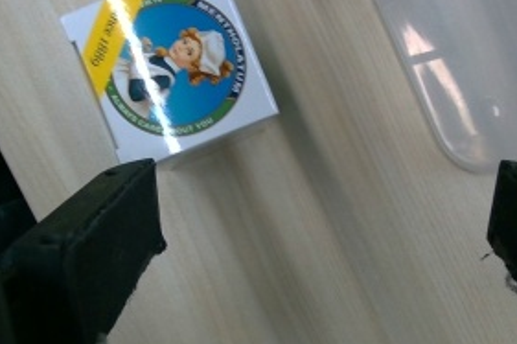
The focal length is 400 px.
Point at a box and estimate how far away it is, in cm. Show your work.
Position in the image: (159, 39)
Edge pixels: (96, 95), (246, 33)
Size in the image = √((246 - 96)² + (95 - 33)²) = 162 px
True size ≈ 4.2 cm
Depth = focal length · true size / size in the image = 400 · 4.2 / 162 = 10.4 cm
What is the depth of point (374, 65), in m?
0.178
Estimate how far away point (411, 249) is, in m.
0.179
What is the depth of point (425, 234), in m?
0.180
